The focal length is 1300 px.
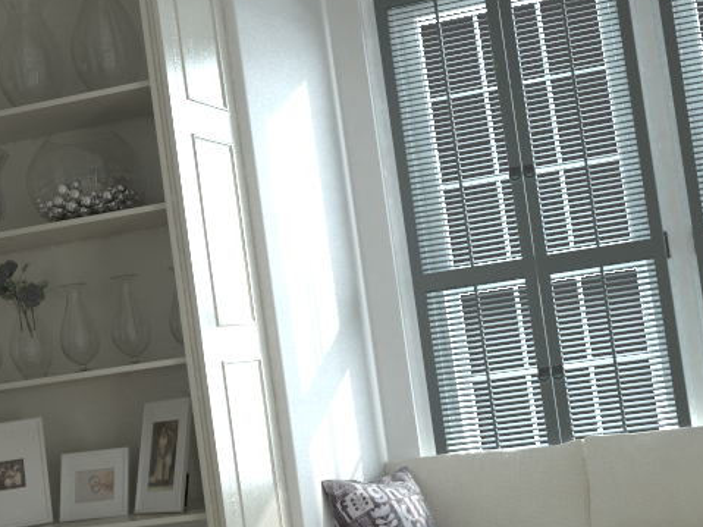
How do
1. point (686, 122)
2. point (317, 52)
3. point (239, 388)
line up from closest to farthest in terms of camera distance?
point (239, 388)
point (686, 122)
point (317, 52)

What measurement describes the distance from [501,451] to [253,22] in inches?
62.1

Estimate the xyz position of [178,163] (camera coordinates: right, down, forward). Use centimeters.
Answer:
(-44, -26, 341)

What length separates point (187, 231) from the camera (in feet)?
11.1

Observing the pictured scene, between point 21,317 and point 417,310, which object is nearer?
point 21,317

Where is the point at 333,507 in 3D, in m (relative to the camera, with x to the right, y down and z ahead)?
(-0.05, 0.72, 3.86)

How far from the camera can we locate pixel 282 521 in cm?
365

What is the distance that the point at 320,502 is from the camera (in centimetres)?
384

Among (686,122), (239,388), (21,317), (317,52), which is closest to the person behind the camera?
(239,388)

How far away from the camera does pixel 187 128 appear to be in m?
3.49

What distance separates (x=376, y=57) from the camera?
14.9 ft

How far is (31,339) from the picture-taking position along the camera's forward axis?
12.4ft

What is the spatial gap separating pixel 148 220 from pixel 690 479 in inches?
71.0

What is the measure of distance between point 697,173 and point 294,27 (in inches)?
54.7

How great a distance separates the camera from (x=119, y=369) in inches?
138

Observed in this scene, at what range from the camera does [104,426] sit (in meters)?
3.91

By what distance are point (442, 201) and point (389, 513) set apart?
109cm

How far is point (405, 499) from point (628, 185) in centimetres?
126

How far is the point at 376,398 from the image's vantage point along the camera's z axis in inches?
174

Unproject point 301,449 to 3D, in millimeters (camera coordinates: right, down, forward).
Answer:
(-141, 536, 3768)

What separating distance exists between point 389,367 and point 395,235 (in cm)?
46

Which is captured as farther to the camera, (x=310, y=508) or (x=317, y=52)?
(x=317, y=52)

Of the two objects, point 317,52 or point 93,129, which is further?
point 317,52
